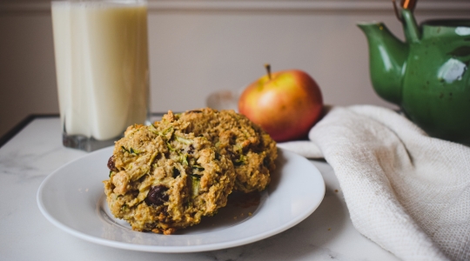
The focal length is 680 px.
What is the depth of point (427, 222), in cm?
42.2
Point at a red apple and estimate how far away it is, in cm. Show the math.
Location: (283, 103)
Edges: (238, 101), (322, 106)
Apparent size = sqrt((322 - 238)^2 + (106 - 101)^2) = 84 px
Actual size ≈ 7.3 cm
Distance from the camera = focal length * actual size / apparent size = 680 * 7.3 / 84 = 59.1 cm
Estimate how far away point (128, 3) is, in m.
0.548
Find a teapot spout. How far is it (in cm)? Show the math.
Location: (386, 61)
Edges: (377, 23), (396, 103)
Apparent size = sqrt((396 - 377)^2 + (103 - 23)^2) = 82 px
Actual size ≈ 7.1 cm
Distance from the camera = focal length * actual size / apparent size = 680 * 7.1 / 82 = 58.9 cm
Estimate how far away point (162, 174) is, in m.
0.400
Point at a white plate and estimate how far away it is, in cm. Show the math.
Location: (212, 233)
Edges: (40, 207), (319, 202)
Apparent size = sqrt((319 - 40)^2 + (207 - 202)^2) = 279 px
Actual size ≈ 17.3 cm
Distance from the camera = focal length * actual size / apparent size = 680 * 17.3 / 279 = 42.2 cm
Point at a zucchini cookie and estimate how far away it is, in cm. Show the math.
Location: (166, 179)
Edges: (104, 181), (234, 179)
Apparent size = sqrt((234 - 104)^2 + (181 - 179)^2) = 130 px
Actual size ≈ 7.7 cm
Distance from the camera = focal length * actual size / apparent size = 680 * 7.7 / 130 = 40.3 cm
